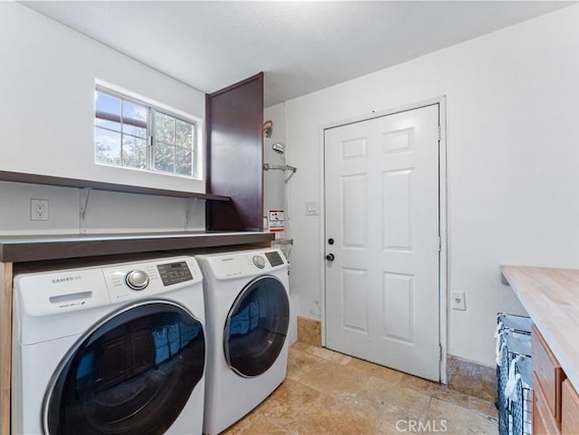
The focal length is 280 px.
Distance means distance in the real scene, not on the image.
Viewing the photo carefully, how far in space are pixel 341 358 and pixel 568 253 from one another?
63.8 inches

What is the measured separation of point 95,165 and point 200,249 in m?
0.92

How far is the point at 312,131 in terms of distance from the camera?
99.0 inches

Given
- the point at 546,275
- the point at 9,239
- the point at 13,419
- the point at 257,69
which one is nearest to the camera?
the point at 13,419

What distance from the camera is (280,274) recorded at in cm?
171

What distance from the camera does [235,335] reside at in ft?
4.67

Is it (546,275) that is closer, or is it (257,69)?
(546,275)

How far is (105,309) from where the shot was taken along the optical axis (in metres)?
0.95

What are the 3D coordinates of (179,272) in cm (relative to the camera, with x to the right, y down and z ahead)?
(-49, 24, 121)

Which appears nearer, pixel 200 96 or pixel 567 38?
pixel 567 38

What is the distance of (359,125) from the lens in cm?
226

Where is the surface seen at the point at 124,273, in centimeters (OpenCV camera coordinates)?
(-63, 21, 104)

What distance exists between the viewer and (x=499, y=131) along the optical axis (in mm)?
1736

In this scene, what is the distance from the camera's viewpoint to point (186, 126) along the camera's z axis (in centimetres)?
247

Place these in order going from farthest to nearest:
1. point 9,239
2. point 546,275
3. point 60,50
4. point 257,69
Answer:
point 257,69
point 60,50
point 546,275
point 9,239

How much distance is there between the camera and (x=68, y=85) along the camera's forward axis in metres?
1.68

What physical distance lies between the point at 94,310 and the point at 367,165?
1973 mm

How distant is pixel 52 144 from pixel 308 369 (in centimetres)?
226

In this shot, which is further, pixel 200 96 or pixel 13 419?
pixel 200 96

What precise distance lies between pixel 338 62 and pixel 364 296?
1.82 metres

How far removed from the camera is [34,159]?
1.54m

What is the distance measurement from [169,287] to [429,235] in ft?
5.61

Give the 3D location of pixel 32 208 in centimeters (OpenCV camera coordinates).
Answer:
(-146, -5, 153)
